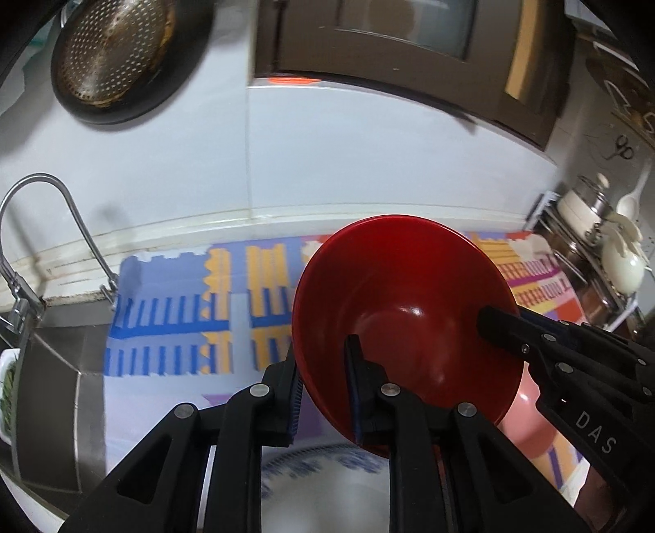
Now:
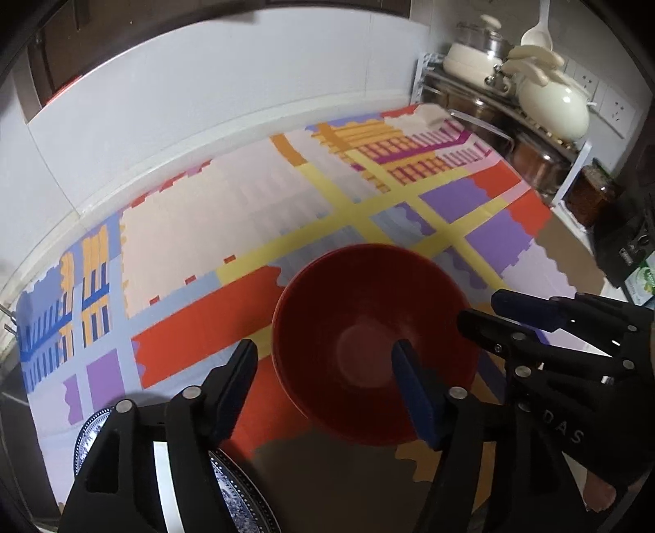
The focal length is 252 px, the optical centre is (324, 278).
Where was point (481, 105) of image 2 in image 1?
[574, 250]
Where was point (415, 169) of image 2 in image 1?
[528, 297]
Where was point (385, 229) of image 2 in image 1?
hidden
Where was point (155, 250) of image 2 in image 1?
hidden
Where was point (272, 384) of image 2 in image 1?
hidden
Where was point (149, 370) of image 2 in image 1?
hidden
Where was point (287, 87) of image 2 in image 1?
[465, 195]
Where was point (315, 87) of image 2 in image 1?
[479, 200]
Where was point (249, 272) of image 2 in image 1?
hidden
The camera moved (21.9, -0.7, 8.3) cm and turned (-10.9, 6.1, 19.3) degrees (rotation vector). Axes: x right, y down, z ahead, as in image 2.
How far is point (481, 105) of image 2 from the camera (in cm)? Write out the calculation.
Same point in image 1: (574, 250)
Lens distortion: too large to triangulate
Estimated depth ≈ 33.6 cm
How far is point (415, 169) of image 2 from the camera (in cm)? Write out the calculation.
Same point in image 1: (528, 297)
Lens distortion: too large to triangulate
Estimated depth ≈ 34.8 cm
